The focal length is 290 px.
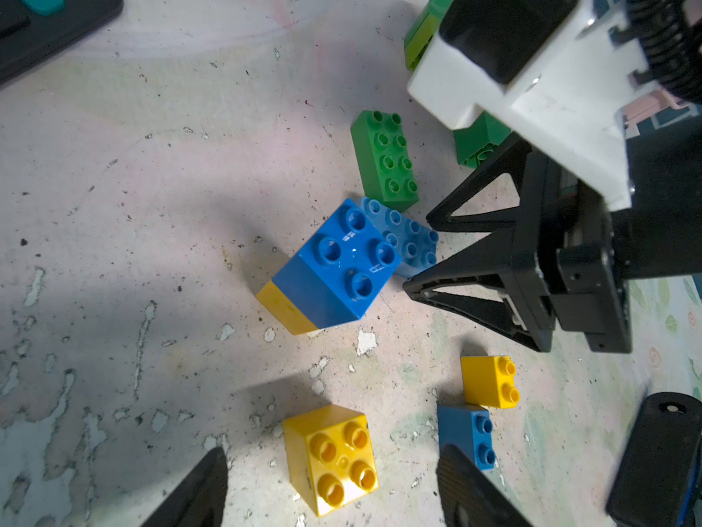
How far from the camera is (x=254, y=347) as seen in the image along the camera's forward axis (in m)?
0.155

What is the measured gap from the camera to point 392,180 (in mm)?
203

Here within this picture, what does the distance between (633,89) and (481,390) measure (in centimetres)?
16.8

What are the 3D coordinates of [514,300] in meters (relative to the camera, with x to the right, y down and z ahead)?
(0.074, 0.016, 0.139)

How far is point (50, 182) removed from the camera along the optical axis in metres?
0.130

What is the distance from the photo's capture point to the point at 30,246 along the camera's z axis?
0.121 metres

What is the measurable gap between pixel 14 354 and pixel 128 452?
60mm

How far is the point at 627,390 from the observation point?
1.069ft

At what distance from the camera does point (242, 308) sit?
0.516ft

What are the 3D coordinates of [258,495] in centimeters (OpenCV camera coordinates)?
(-4.7, 10.8, 13.8)

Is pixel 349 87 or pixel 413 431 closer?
pixel 413 431

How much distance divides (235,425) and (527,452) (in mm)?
227

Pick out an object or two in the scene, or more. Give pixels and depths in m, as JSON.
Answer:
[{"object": "small yellow brick", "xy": [488, 381], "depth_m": 0.201}, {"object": "small blue brick", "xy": [465, 436], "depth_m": 0.180}, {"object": "yellow square brick", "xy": [334, 457], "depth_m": 0.120}]

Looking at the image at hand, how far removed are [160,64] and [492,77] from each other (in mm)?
176

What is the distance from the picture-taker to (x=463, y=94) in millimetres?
106

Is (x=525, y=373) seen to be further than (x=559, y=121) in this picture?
Yes

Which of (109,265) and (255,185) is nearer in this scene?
(109,265)

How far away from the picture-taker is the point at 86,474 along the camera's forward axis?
0.363 feet
